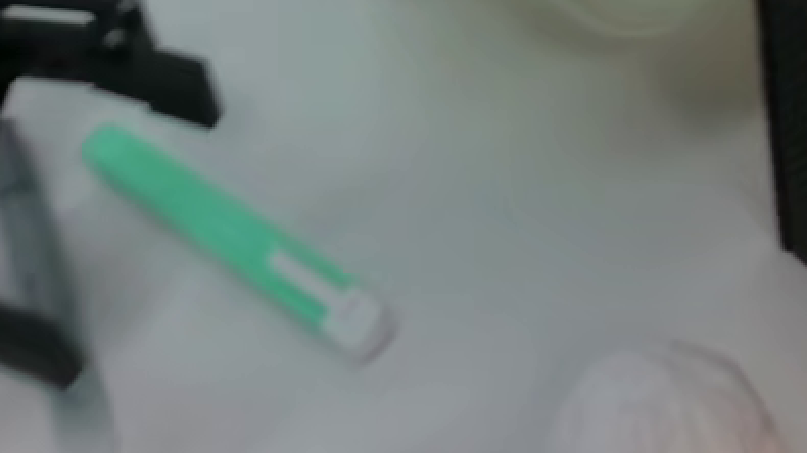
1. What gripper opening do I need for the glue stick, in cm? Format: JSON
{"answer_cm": 1.7}
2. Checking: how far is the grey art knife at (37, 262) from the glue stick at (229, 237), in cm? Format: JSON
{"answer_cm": 6.1}
